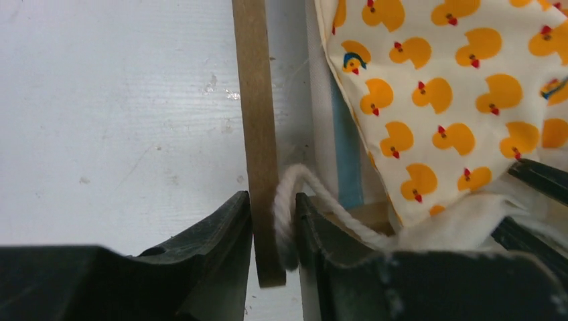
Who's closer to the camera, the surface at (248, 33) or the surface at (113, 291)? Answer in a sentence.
Between the surface at (113, 291) and the surface at (248, 33), the nearer to the camera turns out to be the surface at (113, 291).
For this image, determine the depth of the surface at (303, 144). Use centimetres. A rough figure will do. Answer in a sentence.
Along the camera's viewing axis, the surface at (303, 144) is 27 centimeters out.
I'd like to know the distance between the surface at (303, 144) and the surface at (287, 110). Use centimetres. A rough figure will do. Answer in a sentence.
distance from the surface at (303, 144) to the surface at (287, 110) is roughly 3 centimeters
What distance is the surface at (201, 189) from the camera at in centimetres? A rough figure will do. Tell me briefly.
The surface at (201, 189) sits 26 centimeters from the camera.
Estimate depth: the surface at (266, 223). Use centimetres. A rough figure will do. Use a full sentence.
The camera's distance to the surface at (266, 223) comes out to 12 centimeters.
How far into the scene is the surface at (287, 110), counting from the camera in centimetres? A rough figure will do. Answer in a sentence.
The z-distance from the camera to the surface at (287, 110) is 26 centimeters.
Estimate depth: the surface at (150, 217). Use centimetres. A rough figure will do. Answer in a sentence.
In this image, the depth of the surface at (150, 217) is roughly 26 centimeters.
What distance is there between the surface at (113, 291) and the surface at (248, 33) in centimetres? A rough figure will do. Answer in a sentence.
The surface at (248, 33) lies at a distance from the surface at (113, 291) of about 10 centimeters.
